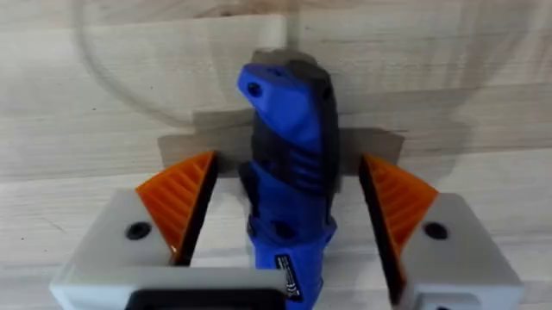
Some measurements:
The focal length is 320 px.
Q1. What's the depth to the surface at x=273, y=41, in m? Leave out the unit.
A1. 0.160

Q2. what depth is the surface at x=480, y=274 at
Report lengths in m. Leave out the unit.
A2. 0.108

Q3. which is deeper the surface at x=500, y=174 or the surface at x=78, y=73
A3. surface at x=500, y=174

